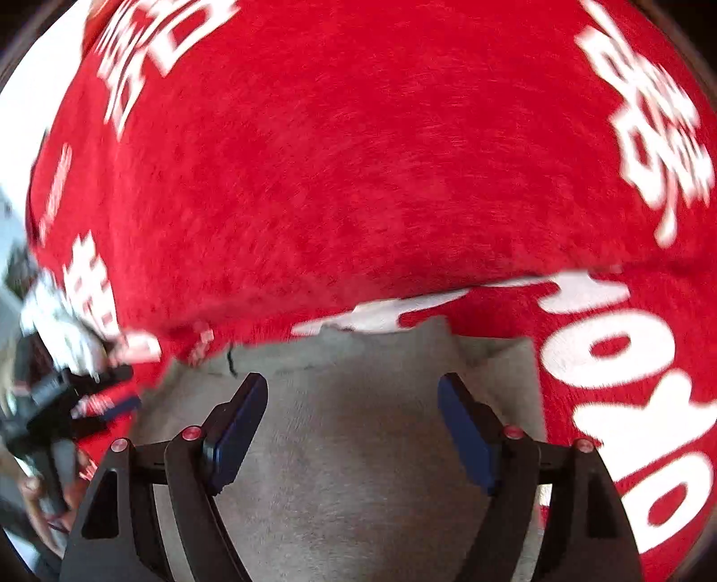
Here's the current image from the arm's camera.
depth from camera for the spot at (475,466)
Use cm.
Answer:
The depth is 6.8 cm.
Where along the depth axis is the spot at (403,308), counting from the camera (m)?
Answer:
Estimated at 0.251 m.
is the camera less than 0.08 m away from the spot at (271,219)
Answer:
No.
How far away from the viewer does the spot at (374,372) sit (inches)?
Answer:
Maybe 7.9 in.
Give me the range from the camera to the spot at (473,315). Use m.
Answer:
0.217 m from the camera.
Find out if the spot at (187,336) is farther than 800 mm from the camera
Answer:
No.
